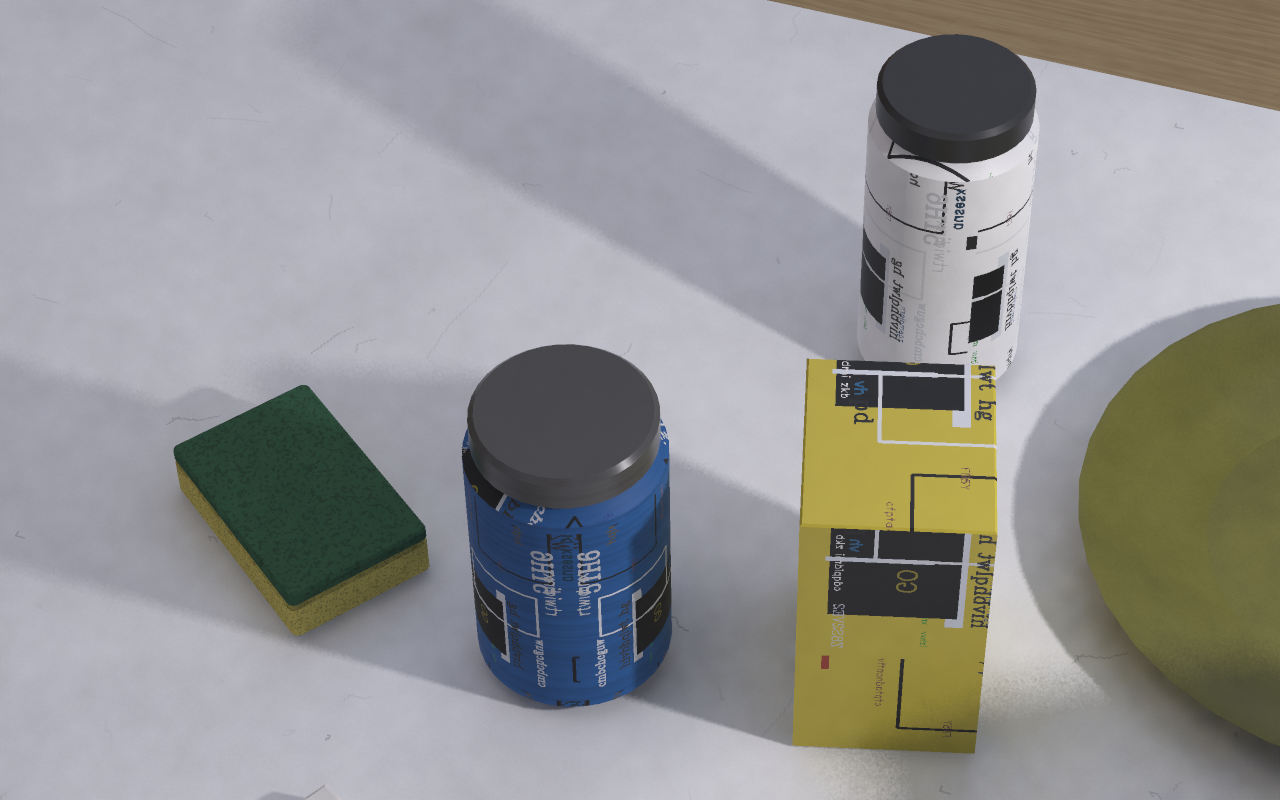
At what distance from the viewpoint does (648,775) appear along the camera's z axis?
1117 mm

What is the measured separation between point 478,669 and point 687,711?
79mm

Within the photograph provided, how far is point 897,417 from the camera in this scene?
1.066 m

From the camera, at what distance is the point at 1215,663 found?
1130mm

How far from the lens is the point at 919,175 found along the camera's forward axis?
1.148 m

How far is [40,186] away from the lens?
1330mm

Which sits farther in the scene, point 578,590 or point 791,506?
point 791,506

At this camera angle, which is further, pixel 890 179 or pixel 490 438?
pixel 890 179

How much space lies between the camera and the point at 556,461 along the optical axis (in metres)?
1.051

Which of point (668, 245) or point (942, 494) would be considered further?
point (668, 245)

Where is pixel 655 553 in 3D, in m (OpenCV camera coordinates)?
(0.005, 0.054, 1.094)

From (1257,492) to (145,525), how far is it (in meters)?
0.427

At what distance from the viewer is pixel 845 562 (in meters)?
1.046

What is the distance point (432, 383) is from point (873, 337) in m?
0.177

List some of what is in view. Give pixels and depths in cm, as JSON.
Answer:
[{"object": "box", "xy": [894, 554], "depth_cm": 104.2}, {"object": "jar", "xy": [947, 204], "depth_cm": 115.4}]

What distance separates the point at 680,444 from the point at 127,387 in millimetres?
223

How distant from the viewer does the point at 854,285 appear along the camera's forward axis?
1.282m

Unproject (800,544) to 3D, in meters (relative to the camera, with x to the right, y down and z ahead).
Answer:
(0.053, 0.048, 1.041)
